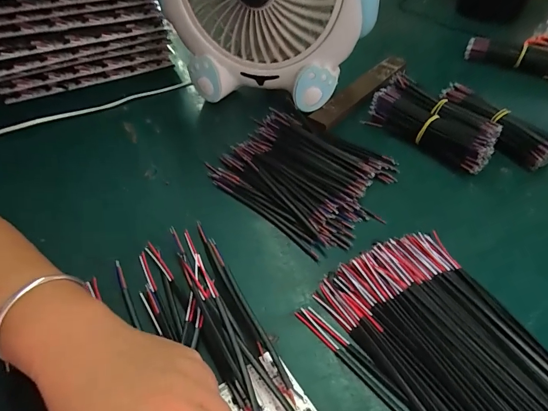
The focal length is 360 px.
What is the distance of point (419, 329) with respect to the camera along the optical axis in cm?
27.0

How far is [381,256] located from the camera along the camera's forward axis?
0.308 metres

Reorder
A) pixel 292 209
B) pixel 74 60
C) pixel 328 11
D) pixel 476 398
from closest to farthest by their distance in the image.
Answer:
pixel 476 398 < pixel 292 209 < pixel 328 11 < pixel 74 60

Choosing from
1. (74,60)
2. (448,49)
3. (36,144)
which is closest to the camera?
(36,144)

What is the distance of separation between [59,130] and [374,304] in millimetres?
435

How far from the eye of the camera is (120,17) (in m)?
0.513

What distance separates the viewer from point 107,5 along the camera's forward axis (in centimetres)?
49.5

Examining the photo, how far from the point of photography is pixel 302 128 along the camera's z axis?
43.3 cm

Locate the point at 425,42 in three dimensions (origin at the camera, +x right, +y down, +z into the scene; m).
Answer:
(0.251, -0.271, 0.600)

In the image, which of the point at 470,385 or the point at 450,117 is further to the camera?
the point at 450,117

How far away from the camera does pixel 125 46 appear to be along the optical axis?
539 millimetres

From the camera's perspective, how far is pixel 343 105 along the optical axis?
1.542 ft

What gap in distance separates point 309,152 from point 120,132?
24.6 cm

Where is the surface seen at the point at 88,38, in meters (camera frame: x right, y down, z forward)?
(-0.259, -0.233, 0.506)

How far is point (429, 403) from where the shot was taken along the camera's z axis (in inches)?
9.79

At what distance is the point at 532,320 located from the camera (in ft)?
0.959

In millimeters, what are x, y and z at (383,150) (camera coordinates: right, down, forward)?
(131, -66, 434)

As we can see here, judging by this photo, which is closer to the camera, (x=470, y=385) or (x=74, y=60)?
(x=470, y=385)

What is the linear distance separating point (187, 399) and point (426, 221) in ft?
0.899

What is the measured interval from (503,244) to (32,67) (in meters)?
0.605

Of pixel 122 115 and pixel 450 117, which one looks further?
pixel 122 115

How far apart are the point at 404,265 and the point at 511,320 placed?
3.60 inches

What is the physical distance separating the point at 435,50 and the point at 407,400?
53.9 centimetres
